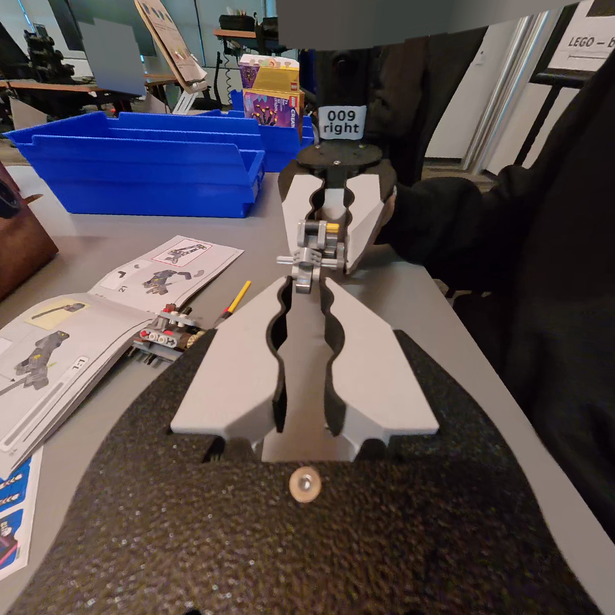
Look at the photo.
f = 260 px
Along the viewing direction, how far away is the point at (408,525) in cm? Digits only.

4.5

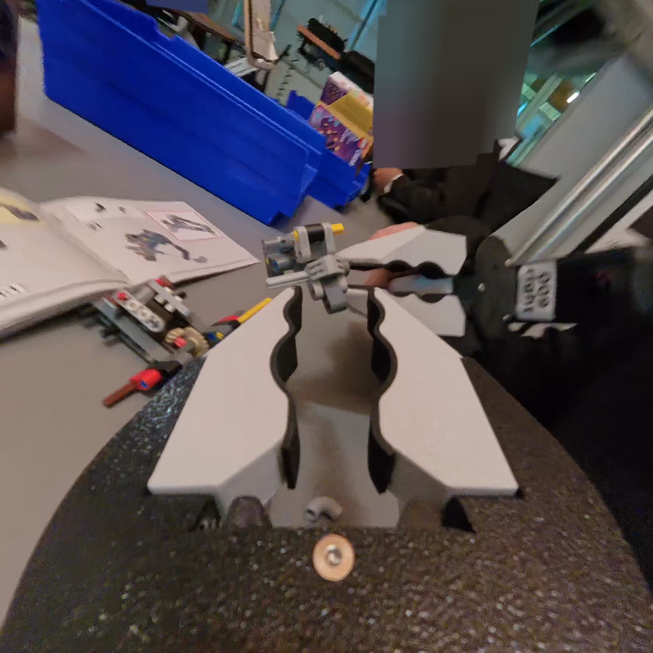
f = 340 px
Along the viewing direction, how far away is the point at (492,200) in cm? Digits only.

108.8

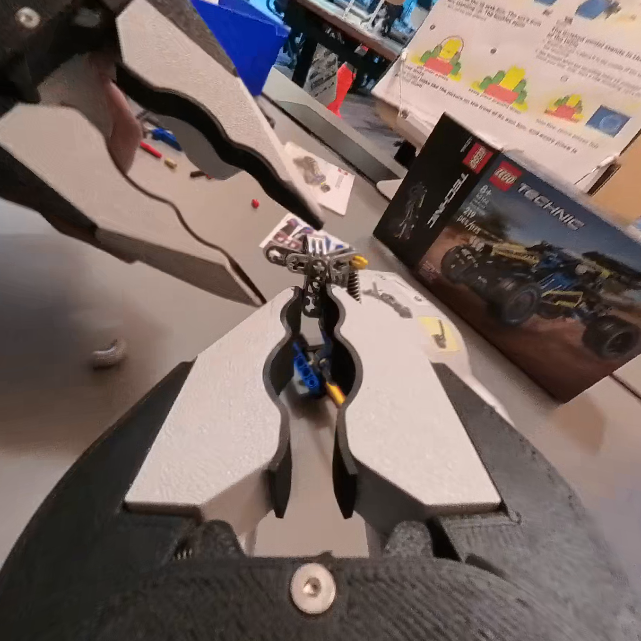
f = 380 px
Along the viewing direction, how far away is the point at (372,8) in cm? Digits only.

205.4

